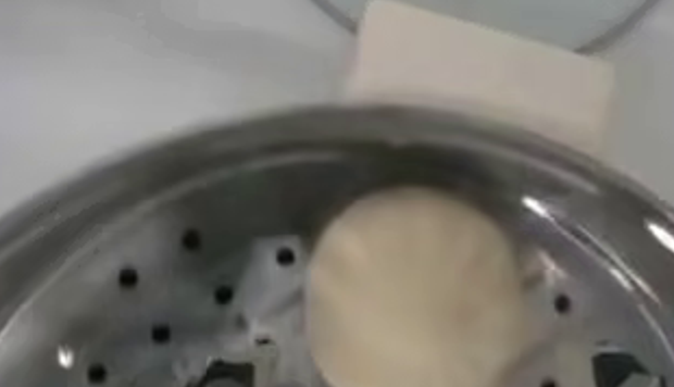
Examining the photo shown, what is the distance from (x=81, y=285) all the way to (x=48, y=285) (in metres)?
0.011

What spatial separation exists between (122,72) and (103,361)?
0.189m

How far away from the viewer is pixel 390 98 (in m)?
0.263

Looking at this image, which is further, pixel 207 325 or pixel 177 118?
pixel 177 118

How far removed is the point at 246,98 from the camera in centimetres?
39.8

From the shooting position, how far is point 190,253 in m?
0.267

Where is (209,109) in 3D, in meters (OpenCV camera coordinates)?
(-0.069, -0.046, 0.400)

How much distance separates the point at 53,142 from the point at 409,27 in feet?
0.731

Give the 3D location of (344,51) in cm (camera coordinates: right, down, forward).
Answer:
(0.5, -7.9, 40.0)

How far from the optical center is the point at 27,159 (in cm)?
39.7

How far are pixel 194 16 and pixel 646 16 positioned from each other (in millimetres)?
257

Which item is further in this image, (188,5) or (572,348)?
(188,5)

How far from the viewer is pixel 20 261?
0.814ft

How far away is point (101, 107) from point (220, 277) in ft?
0.570

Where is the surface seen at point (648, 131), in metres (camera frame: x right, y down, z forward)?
(0.178, -0.035, 0.400)

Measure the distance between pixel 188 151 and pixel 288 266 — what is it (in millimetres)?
53

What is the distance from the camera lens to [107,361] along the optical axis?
26.5 centimetres

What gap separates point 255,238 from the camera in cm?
25.8

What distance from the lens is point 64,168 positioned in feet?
1.304

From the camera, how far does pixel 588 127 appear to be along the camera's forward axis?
26.8 cm

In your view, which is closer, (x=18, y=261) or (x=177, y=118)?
(x=18, y=261)
